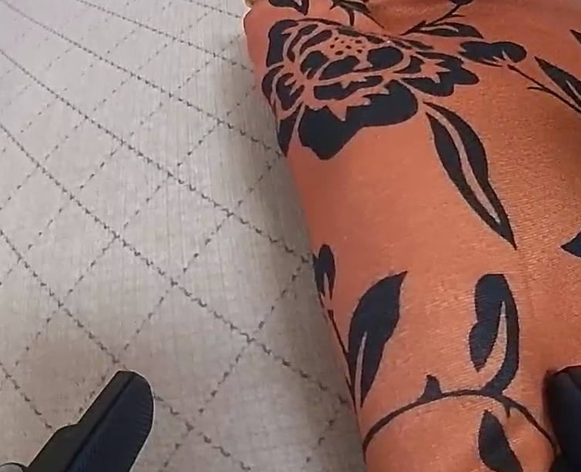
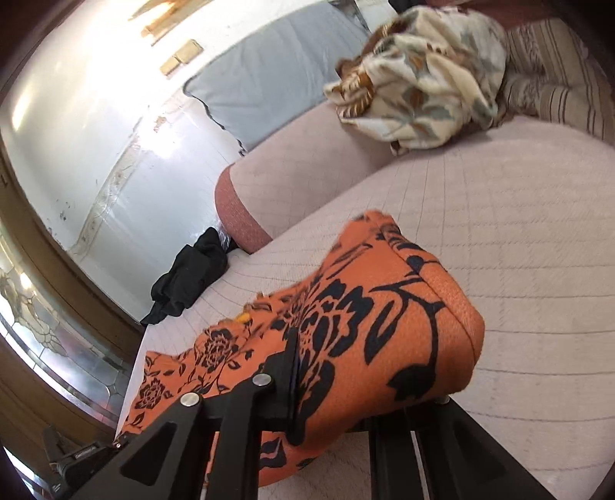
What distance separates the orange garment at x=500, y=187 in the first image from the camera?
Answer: around 10.8 centimeters
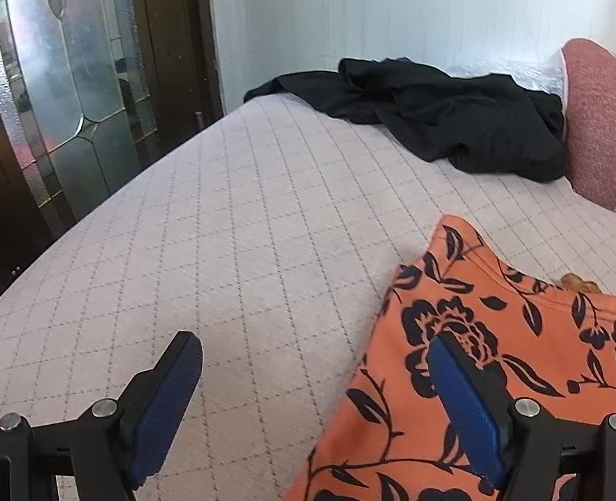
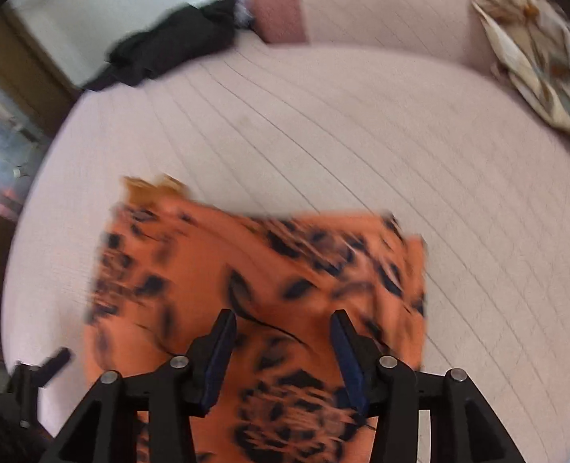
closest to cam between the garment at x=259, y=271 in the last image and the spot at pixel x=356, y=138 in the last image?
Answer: the garment at x=259, y=271 in the last image
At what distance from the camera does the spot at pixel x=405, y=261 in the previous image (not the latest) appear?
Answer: around 29.5 centimeters
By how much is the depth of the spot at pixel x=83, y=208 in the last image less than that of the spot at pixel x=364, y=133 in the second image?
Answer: 17.4 centimeters
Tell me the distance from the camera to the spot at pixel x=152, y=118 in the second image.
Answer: around 60.0 centimeters
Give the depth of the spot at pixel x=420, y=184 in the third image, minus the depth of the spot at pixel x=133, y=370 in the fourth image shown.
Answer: 26.7 centimeters
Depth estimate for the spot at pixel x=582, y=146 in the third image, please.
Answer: around 40.0 centimeters
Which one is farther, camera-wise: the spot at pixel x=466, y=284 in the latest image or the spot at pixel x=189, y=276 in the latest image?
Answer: the spot at pixel x=466, y=284 in the latest image
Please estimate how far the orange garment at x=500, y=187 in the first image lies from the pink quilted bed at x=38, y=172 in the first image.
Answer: around 18.9 centimeters
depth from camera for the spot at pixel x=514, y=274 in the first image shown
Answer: around 9.7 centimeters
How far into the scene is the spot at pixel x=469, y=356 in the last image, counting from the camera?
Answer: around 14.0 centimeters
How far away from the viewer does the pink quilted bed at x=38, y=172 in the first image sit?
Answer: around 19.4 centimeters
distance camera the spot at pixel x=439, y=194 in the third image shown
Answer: around 36.3 centimeters
